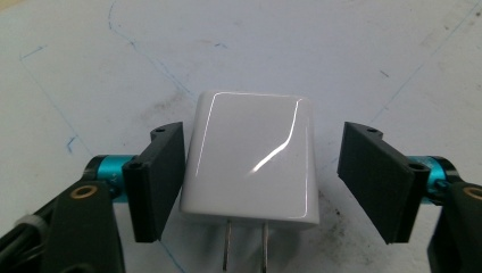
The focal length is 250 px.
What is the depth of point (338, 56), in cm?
14.5
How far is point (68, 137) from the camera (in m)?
0.12
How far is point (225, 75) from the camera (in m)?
0.14
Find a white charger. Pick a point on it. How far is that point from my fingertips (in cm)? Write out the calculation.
Where the fingertips would meet: at (262, 152), depth ≈ 11.4 cm
White charger: at (250, 184), depth ≈ 8.2 cm
Forward = object depth − fingertip depth = 8.2 − 11.4 = -3.2 cm
Right of the fingertips ≈ -0.6 cm
Down from the fingertips ≈ 0.9 cm
Total distance = √(forward² + right² + down²) = √((-3.2)² + (-0.6)² + 0.9²) = 3.4 cm
